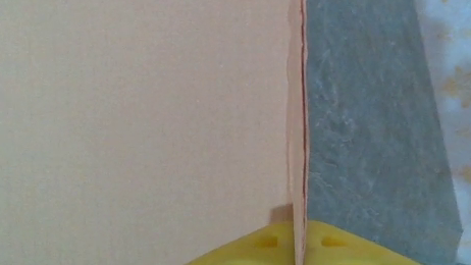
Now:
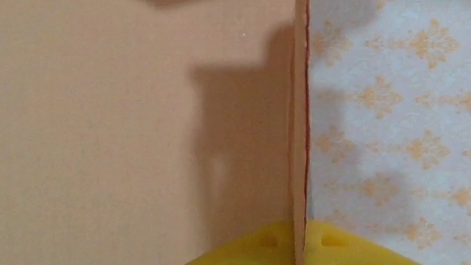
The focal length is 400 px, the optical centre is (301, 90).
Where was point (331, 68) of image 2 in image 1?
[447, 4]
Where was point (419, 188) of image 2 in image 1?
out of view
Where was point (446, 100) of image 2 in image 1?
out of view
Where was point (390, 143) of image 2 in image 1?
out of view
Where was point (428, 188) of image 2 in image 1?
out of view
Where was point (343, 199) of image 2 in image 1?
out of view
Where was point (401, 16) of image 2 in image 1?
out of view
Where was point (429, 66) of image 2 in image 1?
out of view
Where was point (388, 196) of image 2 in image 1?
out of view
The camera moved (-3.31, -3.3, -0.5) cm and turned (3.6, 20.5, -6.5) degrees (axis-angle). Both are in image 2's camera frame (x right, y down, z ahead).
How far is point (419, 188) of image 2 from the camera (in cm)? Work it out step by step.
Match in image 1: out of view, so can't triangulate
Estimated depth ≈ 54.7 cm
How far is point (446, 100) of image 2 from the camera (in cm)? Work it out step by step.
Match in image 1: out of view, so can't triangulate
Estimated depth ≈ 48.8 cm
